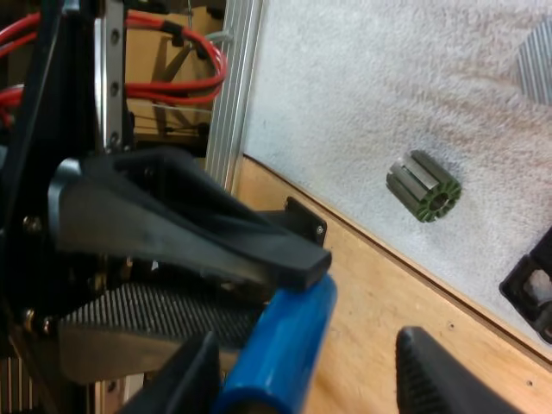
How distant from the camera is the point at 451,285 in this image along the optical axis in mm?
404

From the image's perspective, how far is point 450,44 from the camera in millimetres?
396

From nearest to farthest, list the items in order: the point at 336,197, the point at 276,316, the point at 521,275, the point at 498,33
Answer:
the point at 276,316 → the point at 521,275 → the point at 498,33 → the point at 336,197

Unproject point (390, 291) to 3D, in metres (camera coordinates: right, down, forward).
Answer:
(0.094, 0.066, 0.459)

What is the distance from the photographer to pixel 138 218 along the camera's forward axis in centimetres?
14.5

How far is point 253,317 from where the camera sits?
162 mm

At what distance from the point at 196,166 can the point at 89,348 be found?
2.68 inches

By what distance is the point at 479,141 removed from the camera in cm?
37.6

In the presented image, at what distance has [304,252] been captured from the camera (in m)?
0.148

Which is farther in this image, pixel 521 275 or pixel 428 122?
pixel 428 122

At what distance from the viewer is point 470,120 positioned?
382 millimetres

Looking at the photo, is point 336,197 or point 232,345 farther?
point 336,197

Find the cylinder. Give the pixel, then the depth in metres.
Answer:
(285, 344), 0.117 metres

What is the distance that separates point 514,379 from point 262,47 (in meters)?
0.460

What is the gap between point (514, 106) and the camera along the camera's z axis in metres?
0.352

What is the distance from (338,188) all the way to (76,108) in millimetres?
373

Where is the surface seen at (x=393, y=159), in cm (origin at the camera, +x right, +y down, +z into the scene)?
(9.5, -4.8, 45.0)

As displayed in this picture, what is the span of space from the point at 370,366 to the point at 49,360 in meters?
0.362
